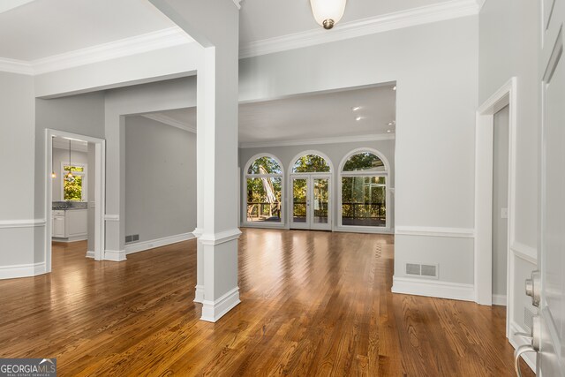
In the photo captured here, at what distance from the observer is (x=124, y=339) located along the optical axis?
7.36ft

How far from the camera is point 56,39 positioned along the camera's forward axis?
3.44 meters

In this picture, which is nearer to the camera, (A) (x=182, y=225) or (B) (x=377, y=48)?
(B) (x=377, y=48)

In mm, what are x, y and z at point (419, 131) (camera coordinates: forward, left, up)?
(3215, -1628, 681)

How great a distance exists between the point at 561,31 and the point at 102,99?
19.8ft

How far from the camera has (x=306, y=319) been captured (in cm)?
260

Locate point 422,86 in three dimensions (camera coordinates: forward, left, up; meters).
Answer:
(3.19, -1.65, 1.21)

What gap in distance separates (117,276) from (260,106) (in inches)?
156

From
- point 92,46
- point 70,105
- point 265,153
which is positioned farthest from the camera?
point 265,153

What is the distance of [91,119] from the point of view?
15.8 ft

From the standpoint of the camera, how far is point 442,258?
3133 mm

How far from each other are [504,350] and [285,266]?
294 cm

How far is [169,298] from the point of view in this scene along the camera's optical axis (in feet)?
10.2

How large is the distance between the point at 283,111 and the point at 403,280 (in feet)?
13.8

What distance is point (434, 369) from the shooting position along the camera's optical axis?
187 centimetres

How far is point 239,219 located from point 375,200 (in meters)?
4.86

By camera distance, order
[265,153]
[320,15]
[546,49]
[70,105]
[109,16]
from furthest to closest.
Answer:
[265,153]
[70,105]
[109,16]
[320,15]
[546,49]

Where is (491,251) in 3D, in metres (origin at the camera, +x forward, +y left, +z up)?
(2.94, -2.27, -0.68)

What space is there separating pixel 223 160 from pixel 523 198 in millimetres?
2578

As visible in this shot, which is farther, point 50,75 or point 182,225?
point 182,225

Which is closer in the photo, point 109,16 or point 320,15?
point 320,15

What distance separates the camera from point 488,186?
116 inches

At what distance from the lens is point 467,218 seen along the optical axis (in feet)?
10.0
